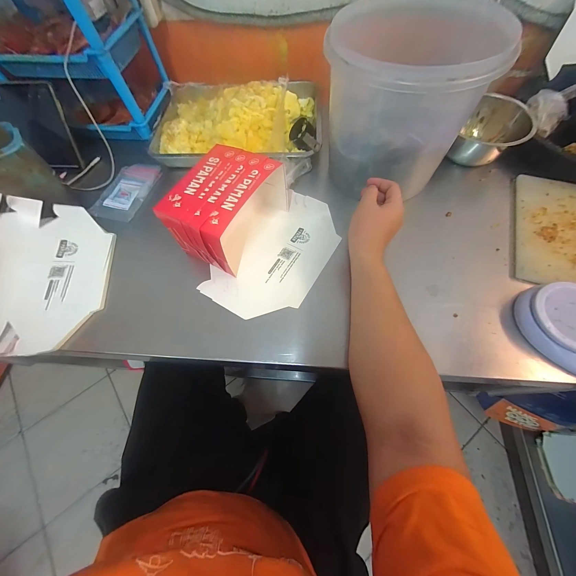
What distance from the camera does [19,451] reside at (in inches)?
40.97

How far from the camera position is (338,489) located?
1.354 ft

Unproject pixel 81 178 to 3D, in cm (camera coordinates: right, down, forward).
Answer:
(-48.5, -25.7, 58.3)

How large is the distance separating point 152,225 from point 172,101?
1.150ft

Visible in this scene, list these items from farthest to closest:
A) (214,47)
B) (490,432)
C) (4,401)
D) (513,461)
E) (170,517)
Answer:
(4,401), (490,432), (513,461), (214,47), (170,517)

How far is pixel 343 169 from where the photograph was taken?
0.486 metres

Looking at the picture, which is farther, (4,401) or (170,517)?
(4,401)

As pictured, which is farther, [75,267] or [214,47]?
[214,47]

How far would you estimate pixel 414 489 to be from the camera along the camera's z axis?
0.229 m

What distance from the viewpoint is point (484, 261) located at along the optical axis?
1.404 ft

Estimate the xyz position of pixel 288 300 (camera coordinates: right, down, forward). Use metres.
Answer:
(0.001, 0.021, 0.419)

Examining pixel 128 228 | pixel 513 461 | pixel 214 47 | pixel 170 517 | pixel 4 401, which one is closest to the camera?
pixel 170 517

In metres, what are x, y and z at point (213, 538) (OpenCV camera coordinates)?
(-0.092, 0.311, 0.309)

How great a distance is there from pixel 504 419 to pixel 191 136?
4.201ft

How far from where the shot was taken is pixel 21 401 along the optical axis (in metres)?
1.092

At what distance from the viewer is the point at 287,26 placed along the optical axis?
574 mm

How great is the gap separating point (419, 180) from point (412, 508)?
496 mm

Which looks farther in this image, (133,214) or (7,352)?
(133,214)

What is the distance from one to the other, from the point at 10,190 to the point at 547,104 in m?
0.994

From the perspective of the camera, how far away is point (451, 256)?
441 mm

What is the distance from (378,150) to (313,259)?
0.209m

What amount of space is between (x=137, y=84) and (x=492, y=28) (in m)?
0.748

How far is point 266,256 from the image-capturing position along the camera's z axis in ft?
1.518
